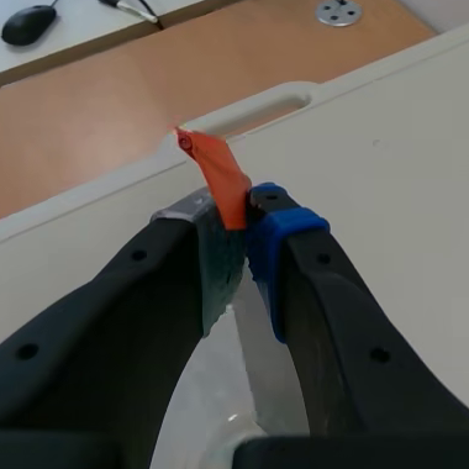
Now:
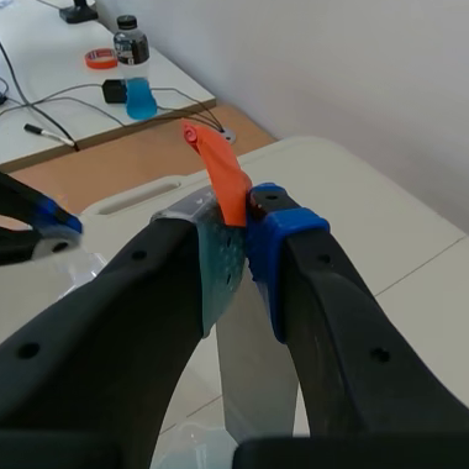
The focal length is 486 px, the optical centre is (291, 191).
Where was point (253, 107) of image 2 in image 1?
out of view
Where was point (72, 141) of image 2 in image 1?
[154, 16]
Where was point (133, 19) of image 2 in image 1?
out of view
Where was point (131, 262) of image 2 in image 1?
on the gripper
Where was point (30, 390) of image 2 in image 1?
on the gripper
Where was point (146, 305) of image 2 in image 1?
on the gripper
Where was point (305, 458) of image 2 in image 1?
on the gripper
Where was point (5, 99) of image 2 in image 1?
out of view
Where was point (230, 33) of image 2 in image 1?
out of view
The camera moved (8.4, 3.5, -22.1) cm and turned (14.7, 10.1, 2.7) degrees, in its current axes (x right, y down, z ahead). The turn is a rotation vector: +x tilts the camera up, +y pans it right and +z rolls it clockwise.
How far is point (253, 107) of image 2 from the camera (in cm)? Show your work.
Match in image 1: out of view, so can't triangulate
Depth by eye ~ 110.3 cm
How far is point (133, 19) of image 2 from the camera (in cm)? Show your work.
Match in image 1: out of view, so can't triangulate
Depth by eye ~ 99.0 cm
